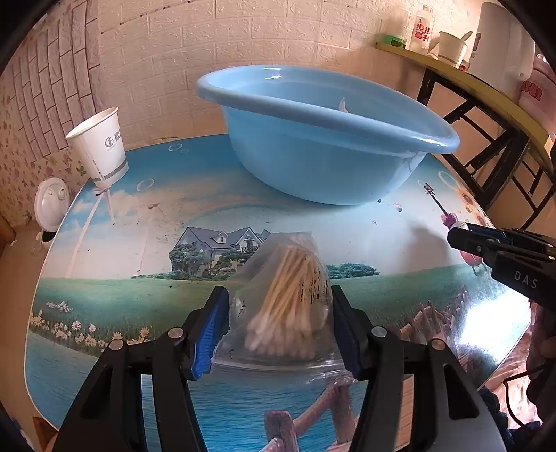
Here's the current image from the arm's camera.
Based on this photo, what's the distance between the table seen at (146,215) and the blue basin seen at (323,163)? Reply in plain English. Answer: The table seen at (146,215) and the blue basin seen at (323,163) sit about 15.7 cm from each other.
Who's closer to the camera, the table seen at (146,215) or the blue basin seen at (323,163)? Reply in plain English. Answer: Of the blue basin seen at (323,163) and the table seen at (146,215), the one nearer the lens is the blue basin.
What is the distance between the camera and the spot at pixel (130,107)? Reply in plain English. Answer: Along the camera's viewing axis, the spot at pixel (130,107) is 49.5 cm out.
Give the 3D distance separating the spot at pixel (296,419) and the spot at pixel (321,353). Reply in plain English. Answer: The direct distance between the spot at pixel (296,419) and the spot at pixel (321,353) works out to 4.5 cm.
